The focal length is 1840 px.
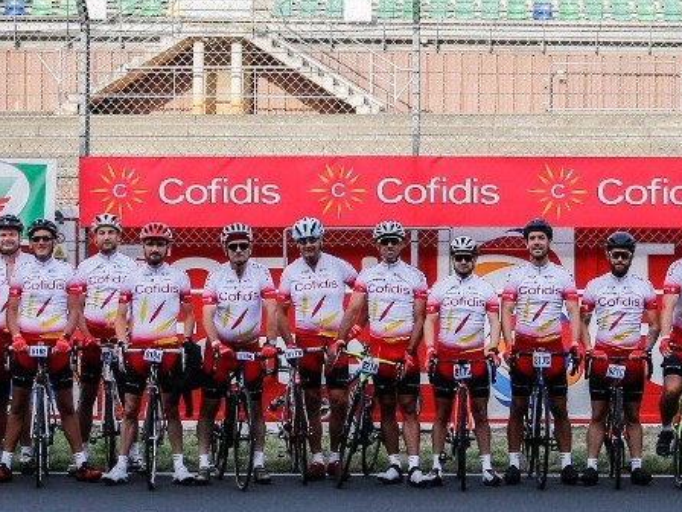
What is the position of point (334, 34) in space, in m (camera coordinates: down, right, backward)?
(-2.60, -0.08, -21.63)

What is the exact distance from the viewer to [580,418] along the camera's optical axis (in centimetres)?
1595

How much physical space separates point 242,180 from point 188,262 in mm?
1189

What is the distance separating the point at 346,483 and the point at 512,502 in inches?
58.0

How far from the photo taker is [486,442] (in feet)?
40.5

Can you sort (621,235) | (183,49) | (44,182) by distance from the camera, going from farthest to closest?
(183,49), (44,182), (621,235)

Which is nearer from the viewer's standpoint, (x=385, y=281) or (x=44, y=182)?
(x=385, y=281)

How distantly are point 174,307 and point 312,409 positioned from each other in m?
1.18

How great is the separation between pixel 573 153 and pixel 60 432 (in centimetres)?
680

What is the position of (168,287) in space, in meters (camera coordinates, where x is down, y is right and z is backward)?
(0.21, -1.17, -12.53)

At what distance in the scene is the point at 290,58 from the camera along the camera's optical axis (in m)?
22.1

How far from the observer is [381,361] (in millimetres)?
12497

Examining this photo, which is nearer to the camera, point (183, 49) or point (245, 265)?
point (245, 265)

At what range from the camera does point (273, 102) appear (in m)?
21.3

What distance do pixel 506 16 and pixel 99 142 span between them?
21.9 feet

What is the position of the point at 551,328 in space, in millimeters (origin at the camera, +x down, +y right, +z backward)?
(491, 1431, -12433)

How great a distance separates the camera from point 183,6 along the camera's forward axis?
77.2ft

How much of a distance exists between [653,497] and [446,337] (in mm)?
1829

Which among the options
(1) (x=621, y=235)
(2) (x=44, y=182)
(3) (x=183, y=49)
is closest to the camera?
(1) (x=621, y=235)

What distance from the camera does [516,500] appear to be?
11521 millimetres

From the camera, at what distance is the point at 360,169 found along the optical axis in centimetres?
1604

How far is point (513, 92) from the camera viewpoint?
2298 cm
